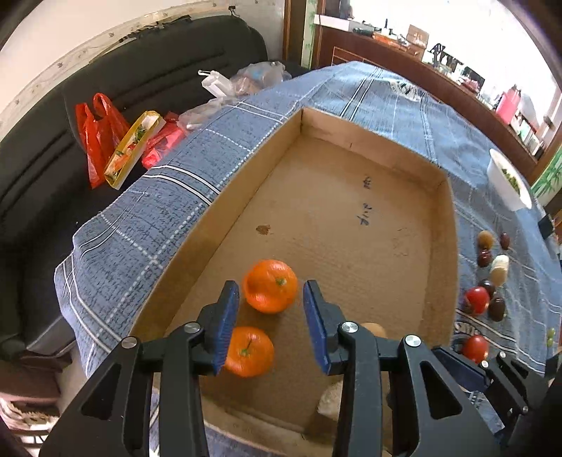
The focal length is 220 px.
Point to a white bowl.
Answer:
(509,179)

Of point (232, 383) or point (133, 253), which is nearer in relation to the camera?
point (232, 383)

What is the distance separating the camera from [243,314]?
0.15m

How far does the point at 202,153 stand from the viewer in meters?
0.21

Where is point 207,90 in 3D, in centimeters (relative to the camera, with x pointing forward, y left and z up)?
(80.1, 28.3, 63.0)

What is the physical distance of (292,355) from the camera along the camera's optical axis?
0.13 m

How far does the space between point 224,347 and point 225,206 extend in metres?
0.11

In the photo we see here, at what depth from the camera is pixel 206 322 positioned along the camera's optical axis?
8.4 centimetres

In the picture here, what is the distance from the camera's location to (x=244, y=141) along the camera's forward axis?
23.6 centimetres

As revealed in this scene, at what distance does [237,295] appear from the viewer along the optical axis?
11.1 cm

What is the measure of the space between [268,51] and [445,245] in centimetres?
144.8

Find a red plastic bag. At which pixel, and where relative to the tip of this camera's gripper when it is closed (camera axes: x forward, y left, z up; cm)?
(100,137), offset (44.5, 64.1, 38.6)

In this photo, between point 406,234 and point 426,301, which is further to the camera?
point 406,234

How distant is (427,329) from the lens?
0.447 ft

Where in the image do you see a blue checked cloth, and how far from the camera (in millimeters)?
(169, 197), 181 millimeters

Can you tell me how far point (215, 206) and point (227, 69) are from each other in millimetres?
1040

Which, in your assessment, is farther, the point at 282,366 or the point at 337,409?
the point at 282,366

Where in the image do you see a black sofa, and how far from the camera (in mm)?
[116, 81], 563 mm

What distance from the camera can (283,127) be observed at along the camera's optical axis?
8.23 inches

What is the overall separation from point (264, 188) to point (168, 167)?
0.346ft

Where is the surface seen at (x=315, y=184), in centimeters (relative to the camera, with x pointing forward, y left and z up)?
(21.3, -4.6, 4.6)

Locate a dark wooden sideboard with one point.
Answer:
[393, 60]
